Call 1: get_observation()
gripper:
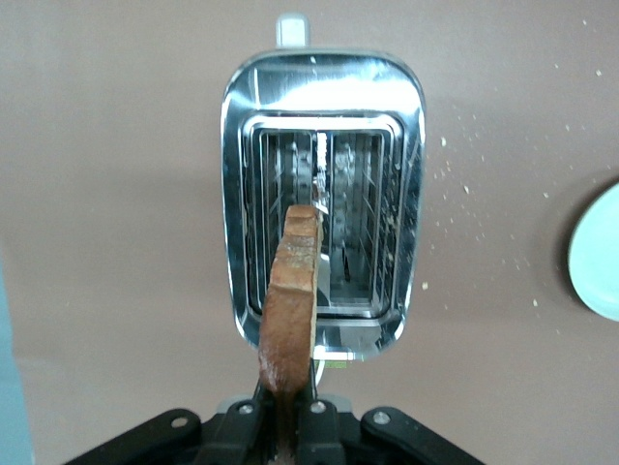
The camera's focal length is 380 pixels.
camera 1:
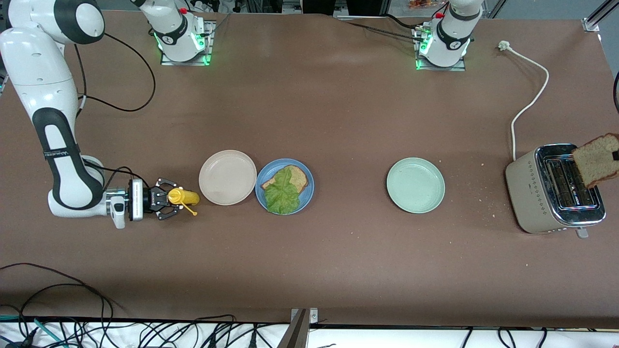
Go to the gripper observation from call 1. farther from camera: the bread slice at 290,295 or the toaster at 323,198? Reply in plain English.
Between the bread slice at 290,295 and the toaster at 323,198, the object deeper in the scene is the toaster.
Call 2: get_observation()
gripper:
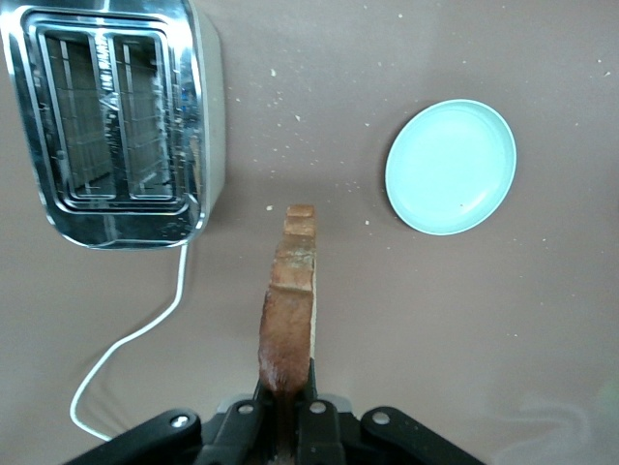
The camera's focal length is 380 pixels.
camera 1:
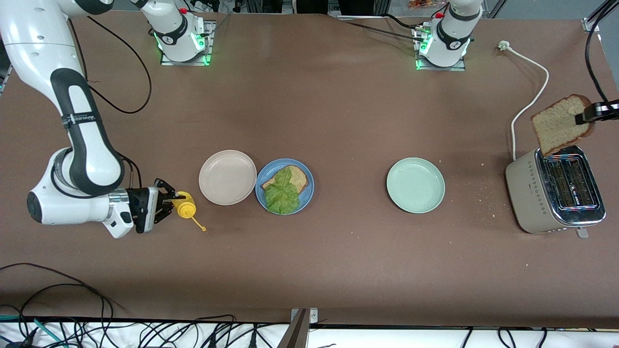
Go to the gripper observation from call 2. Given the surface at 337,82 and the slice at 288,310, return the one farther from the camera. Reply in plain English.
Of the pair the surface at 337,82 and the slice at 288,310, the one farther out is the surface at 337,82.
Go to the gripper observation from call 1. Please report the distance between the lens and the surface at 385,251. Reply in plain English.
The camera is separated from the surface at 385,251 by 11.5 inches.
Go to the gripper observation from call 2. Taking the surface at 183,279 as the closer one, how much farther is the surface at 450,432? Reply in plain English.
The front-to-back separation from the surface at 183,279 back to the surface at 450,432 is 7.7 inches.
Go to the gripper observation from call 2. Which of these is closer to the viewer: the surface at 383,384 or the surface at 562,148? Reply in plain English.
From the camera's viewpoint, the closer of the surface at 383,384 and the surface at 562,148 is the surface at 562,148.
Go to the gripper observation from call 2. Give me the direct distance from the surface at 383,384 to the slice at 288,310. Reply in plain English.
The straight-line distance between the surface at 383,384 and the slice at 288,310 is 25.5 inches.
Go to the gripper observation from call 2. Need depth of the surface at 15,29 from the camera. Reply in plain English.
The surface at 15,29 has a depth from the camera of 11.5 inches.
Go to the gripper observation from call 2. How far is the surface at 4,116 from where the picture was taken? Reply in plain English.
In camera coordinates, the surface at 4,116 has a depth of 18.5 inches.
